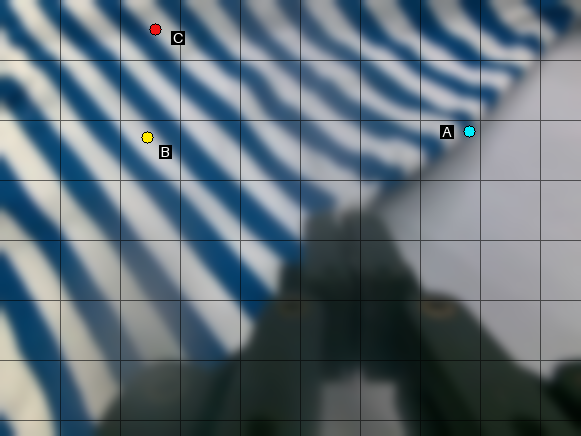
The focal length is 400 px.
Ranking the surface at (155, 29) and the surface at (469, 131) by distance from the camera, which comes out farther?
the surface at (155, 29)

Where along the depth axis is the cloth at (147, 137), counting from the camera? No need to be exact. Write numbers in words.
fourteen centimetres

